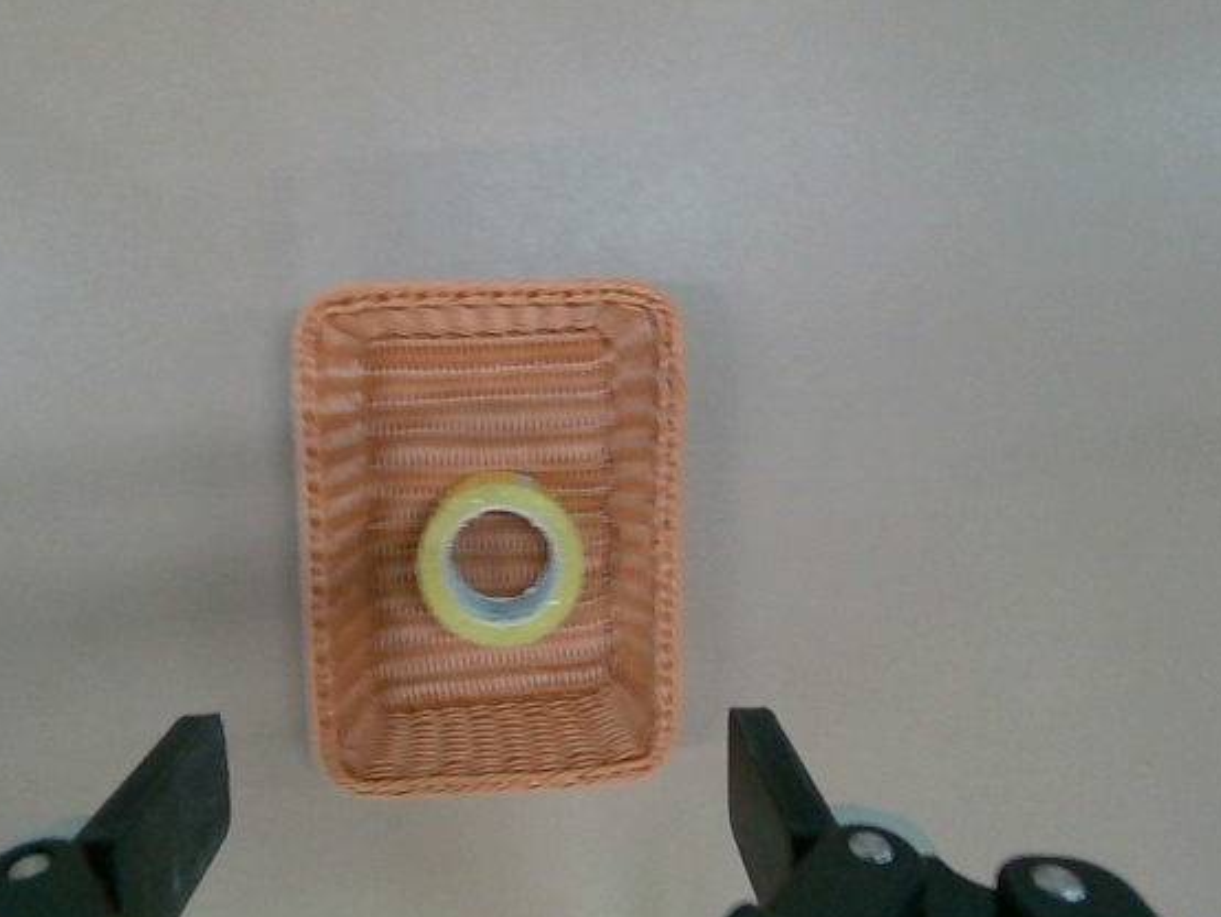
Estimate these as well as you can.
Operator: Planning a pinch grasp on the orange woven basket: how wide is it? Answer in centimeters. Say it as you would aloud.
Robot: twenty-four centimetres
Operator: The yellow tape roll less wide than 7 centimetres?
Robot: no
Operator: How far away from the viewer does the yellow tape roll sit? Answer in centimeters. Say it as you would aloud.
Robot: fifty-eight centimetres
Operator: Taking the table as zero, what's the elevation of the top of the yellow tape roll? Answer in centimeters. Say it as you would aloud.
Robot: five centimetres
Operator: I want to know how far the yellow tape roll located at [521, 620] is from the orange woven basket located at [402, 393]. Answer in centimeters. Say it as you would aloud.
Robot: eighteen centimetres
